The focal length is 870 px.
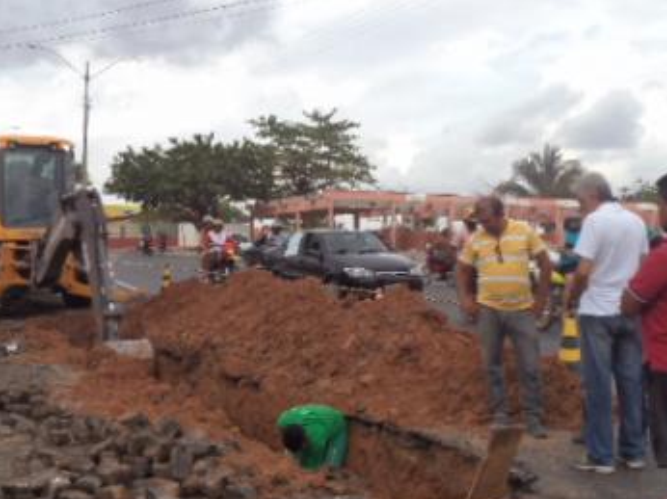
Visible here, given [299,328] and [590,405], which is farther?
[299,328]

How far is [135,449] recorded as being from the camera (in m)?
6.24

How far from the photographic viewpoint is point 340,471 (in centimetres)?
698

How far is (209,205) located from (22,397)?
45.2 meters

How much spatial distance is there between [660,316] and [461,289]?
2463mm

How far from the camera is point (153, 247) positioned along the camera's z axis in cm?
5066

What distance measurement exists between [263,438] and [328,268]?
8377 millimetres

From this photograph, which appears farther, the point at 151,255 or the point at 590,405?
the point at 151,255

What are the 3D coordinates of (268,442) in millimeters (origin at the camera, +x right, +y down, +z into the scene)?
(-628, 1872, 8455)

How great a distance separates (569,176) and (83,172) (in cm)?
2312

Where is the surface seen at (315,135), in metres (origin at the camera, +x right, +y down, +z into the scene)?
(-1.08, -6.71, 51.25)

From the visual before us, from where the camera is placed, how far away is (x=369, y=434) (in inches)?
282

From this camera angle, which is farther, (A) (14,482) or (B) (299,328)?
(B) (299,328)

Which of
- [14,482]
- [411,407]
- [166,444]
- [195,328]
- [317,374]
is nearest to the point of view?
[14,482]

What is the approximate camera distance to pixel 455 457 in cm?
641

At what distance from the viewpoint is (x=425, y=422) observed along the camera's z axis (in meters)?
7.05

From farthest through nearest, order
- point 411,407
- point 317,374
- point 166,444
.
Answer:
point 317,374 → point 411,407 → point 166,444

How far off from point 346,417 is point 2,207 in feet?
29.5

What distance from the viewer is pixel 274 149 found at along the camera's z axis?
51.9 m

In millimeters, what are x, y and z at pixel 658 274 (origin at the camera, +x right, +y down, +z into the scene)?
(1712, 132, 4603)

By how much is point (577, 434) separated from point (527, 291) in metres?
1.29

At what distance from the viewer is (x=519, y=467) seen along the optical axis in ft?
18.9

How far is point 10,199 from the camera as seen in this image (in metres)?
14.2
